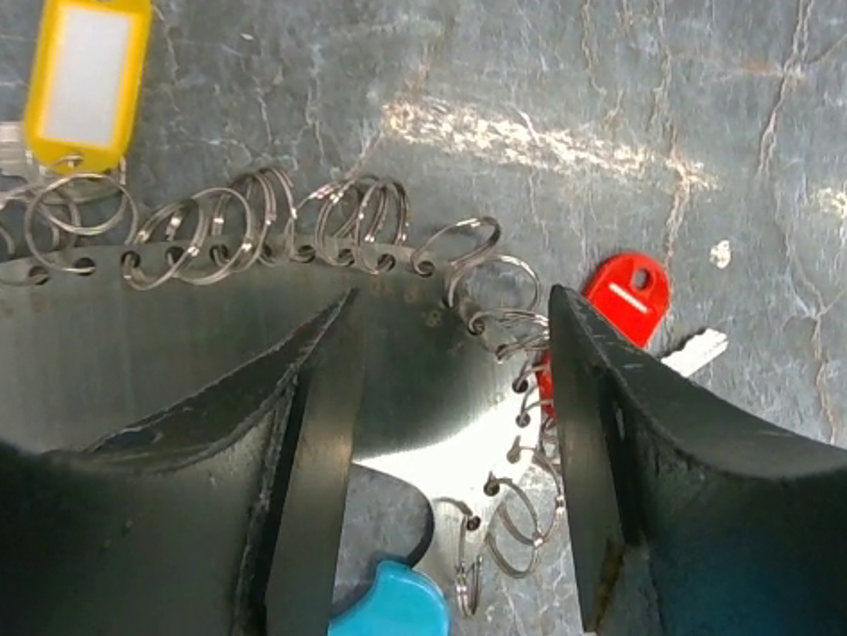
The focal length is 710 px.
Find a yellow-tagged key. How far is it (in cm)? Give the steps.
Pixel: (97, 8)
Endpoints: (36, 57), (140, 75)
Apparent span = sqrt((140 - 36)^2 + (75 - 57)^2) = 106 px
True span ≈ 2.2 cm
Distance from the camera = focal length * true span / apparent span = 710 * 2.2 / 106 = 14.7 cm
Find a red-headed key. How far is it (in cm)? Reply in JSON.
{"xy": [629, 292], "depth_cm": 18.2}
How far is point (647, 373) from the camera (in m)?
0.100
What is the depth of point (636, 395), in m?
0.091
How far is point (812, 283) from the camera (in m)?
0.200
